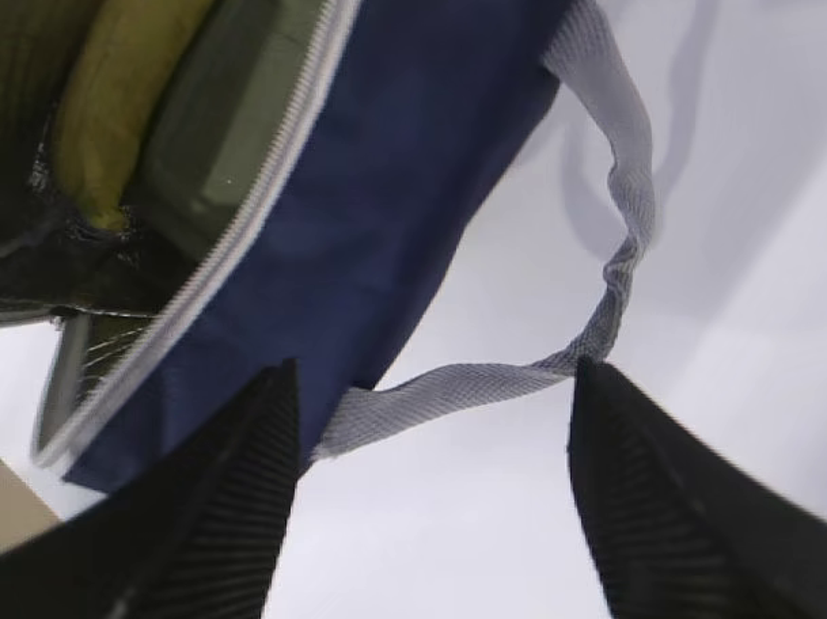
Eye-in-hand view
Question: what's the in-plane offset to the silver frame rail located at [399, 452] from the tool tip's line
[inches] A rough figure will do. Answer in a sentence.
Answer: I don't see any silver frame rail in this image.

Question: how far left or right do the fingers have to go to be in line with the banana located at [129, 90]
[inches] A rough figure will do. Tell me briefly.
Answer: For the banana located at [129, 90]: 5 inches to the left.

